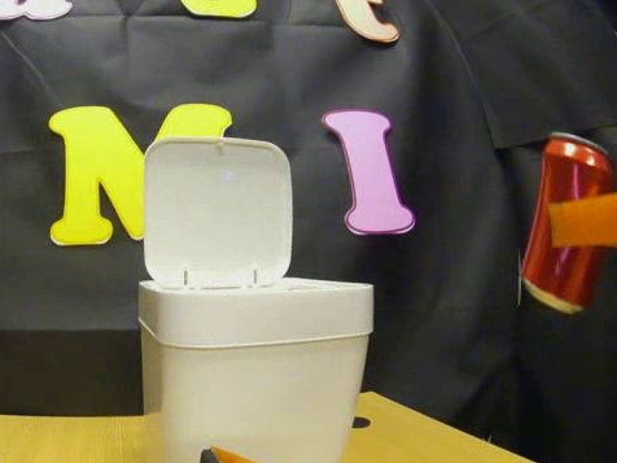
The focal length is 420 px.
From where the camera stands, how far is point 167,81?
0.75 meters

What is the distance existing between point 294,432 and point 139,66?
774 mm

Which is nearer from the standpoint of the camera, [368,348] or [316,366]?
[316,366]

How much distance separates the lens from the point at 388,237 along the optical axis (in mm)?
846

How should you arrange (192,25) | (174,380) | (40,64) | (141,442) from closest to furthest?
(174,380) → (141,442) → (40,64) → (192,25)

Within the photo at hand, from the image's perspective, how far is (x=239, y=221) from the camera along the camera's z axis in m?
0.47

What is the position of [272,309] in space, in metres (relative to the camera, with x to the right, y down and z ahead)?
(-0.024, 0.061, 0.288)

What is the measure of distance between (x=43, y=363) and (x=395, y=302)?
26.92 inches

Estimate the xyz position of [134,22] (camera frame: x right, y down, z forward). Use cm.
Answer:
(-31.1, -53.8, 76.2)

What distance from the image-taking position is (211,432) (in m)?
0.27

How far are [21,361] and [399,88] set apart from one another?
3.303ft

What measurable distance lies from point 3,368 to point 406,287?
78.6cm

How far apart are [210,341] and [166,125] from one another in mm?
581

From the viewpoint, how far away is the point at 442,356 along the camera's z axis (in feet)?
2.81

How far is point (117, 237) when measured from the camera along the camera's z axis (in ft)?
2.11

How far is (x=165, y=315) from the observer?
0.896 feet

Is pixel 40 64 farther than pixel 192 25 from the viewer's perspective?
No

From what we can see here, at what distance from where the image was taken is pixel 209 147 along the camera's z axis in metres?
0.47

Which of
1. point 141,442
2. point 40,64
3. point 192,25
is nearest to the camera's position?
point 141,442

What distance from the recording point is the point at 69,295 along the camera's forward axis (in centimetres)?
57.1

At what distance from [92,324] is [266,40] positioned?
776mm

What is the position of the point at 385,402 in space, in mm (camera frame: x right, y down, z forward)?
(183, 355, 758)
